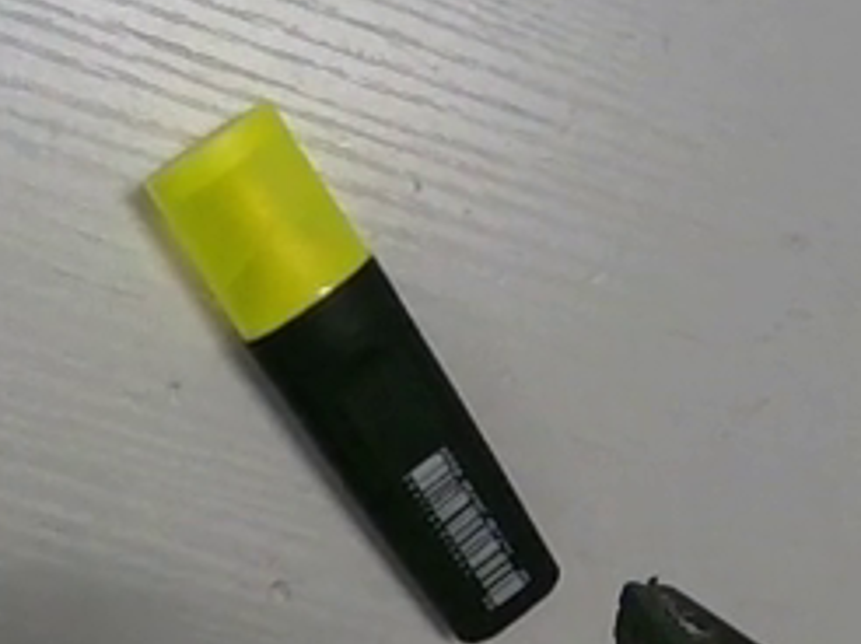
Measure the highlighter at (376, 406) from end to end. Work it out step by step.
Actual size: about 10.4 cm
Endpoints: (201, 141), (516, 617)
Size in pixels = sqrt((516 - 201)^2 + (617 - 141)^2) = 571 px
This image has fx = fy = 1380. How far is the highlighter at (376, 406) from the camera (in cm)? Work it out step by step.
Depth = focal length * actual size / size in pixels = 1380 * 10.4 / 571 = 25.1 cm
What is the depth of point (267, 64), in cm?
24.2
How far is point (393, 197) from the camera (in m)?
0.251
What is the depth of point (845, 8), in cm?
27.0
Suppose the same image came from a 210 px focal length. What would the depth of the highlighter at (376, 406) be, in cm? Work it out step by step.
Depth = focal length * actual size / size in pixels = 210 * 10.4 / 571 = 3.8 cm
